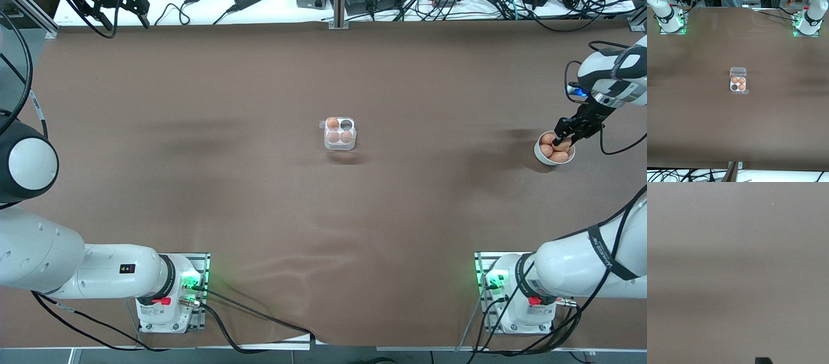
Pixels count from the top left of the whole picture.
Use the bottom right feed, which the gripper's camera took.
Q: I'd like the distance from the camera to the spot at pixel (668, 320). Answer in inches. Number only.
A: 22.8
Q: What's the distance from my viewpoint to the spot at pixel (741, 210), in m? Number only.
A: 0.547
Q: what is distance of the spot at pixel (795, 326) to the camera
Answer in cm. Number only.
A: 62.9
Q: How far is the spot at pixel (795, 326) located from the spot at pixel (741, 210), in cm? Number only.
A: 25.9
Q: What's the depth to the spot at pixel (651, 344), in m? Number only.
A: 0.585
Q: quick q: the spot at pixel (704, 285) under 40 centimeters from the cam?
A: nope
